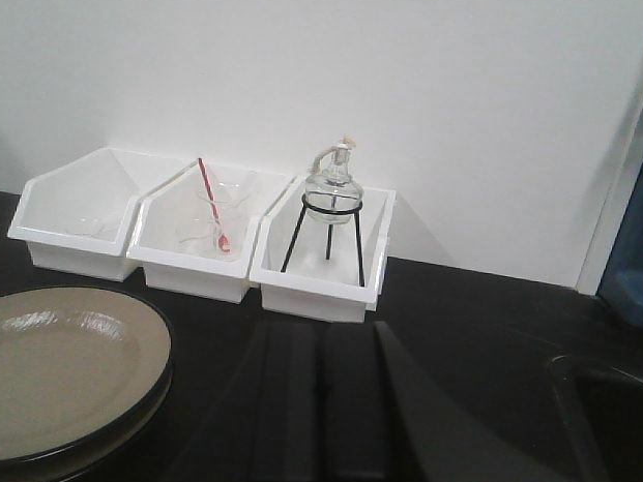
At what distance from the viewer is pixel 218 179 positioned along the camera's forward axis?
80.6cm

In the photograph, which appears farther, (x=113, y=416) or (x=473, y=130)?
(x=473, y=130)

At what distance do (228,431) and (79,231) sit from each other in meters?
0.772

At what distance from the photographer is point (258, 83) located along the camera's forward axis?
758 mm

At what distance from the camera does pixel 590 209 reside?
74.2cm

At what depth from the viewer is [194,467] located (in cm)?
7.1

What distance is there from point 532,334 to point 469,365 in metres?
0.125

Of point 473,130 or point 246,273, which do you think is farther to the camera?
point 473,130

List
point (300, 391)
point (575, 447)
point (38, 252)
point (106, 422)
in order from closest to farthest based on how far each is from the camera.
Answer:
1. point (300, 391)
2. point (106, 422)
3. point (575, 447)
4. point (38, 252)

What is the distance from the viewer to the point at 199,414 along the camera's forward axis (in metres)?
0.498

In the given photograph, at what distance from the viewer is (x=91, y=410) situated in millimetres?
420

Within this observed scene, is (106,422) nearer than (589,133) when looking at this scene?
Yes

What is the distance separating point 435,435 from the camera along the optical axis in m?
0.074

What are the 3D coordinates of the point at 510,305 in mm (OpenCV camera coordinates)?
(266, 91, 725)

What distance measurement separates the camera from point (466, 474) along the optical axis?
6.5 cm

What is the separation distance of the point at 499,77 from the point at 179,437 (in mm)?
588

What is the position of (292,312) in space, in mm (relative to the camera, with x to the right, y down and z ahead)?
(-37, 91, 651)

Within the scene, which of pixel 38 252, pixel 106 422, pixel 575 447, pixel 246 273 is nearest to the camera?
pixel 106 422

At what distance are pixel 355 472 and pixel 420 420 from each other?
0.040ft

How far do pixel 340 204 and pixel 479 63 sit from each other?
276mm

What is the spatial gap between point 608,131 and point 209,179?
571 millimetres

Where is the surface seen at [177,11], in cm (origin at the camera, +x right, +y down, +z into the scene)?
(-20.8, -33.3, 73.7)

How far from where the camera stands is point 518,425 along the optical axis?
0.524 m
